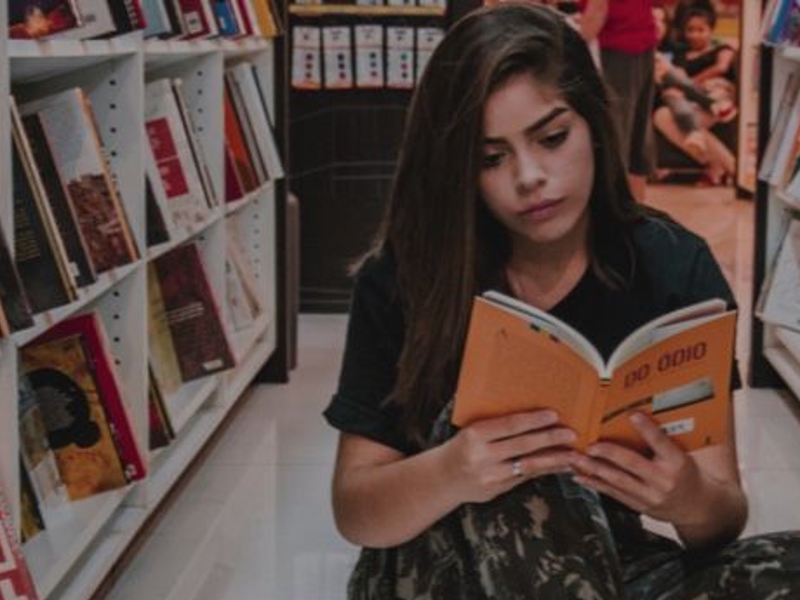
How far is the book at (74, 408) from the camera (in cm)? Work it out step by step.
Endpoints: (45, 344), (102, 493)
Real size ≈ 24.0 cm
Size in pixels = √((102 - 45)² + (493 - 344)²) = 160 px
Focal length ≈ 1550 px
Distance from the camera = focal length × real size / size in pixels = 1550 × 24.0 / 160 = 232.5 cm
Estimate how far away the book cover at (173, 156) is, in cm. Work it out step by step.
Endpoints: (154, 80), (193, 229)
Real size ≈ 29.5 cm
Size in pixels = √((193 - 154)² + (229 - 80)²) = 154 px
Distance from the camera = focal length × real size / size in pixels = 1550 × 29.5 / 154 = 296.9 cm
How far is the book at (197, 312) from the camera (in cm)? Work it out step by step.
Endpoints: (171, 249), (210, 375)
Real size ≈ 25.7 cm
Size in pixels = √((210 - 171)² + (375 - 249)²) = 132 px
Distance from the camera = focal length × real size / size in pixels = 1550 × 25.7 / 132 = 301.8 cm
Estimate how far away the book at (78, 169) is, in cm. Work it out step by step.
Endpoints: (49, 95), (111, 269)
Real size ≈ 27.9 cm
Size in pixels = √((111 - 49)² + (269 - 95)²) = 185 px
Distance from the camera = focal length × real size / size in pixels = 1550 × 27.9 / 185 = 233.8 cm
